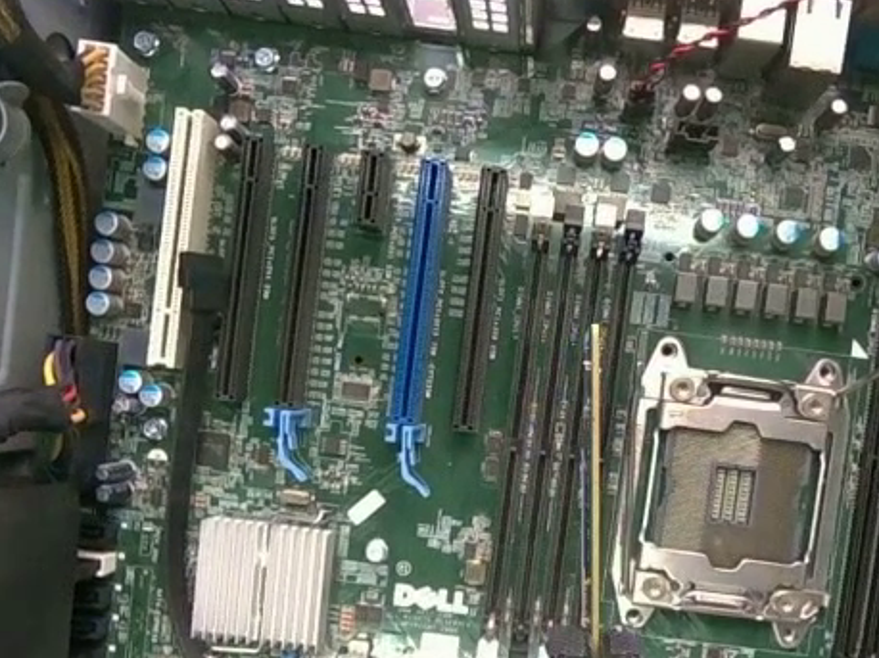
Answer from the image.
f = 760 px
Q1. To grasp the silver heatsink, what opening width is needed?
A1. about 4.5 centimetres

